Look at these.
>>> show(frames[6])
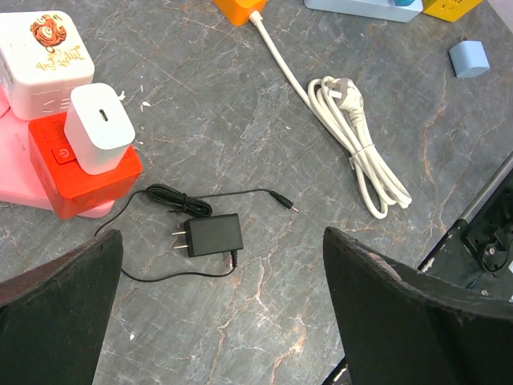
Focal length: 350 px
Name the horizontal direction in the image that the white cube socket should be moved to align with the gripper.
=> right
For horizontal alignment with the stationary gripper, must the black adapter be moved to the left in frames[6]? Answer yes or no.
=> no
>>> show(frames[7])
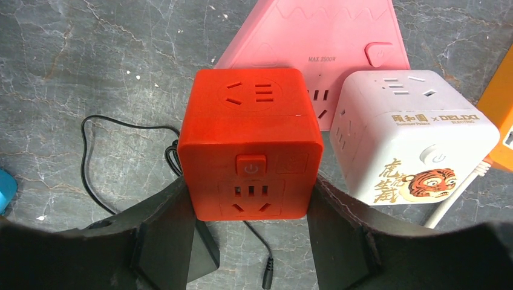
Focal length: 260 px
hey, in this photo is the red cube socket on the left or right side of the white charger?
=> left
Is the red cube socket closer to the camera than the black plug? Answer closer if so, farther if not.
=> closer
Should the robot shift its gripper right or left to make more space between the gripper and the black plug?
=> left
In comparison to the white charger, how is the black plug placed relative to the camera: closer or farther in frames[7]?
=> farther
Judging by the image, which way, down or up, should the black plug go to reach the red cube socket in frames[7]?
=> up
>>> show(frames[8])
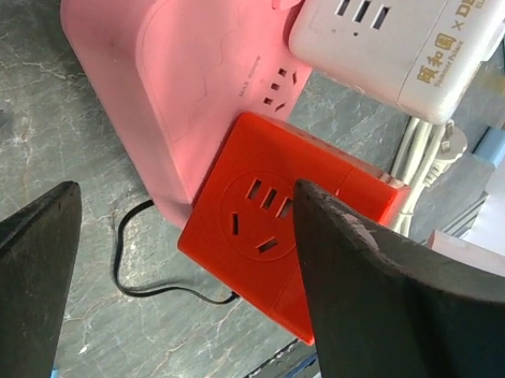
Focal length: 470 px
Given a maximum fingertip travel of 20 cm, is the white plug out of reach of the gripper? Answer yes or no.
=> no
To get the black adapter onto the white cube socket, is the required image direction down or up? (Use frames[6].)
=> up
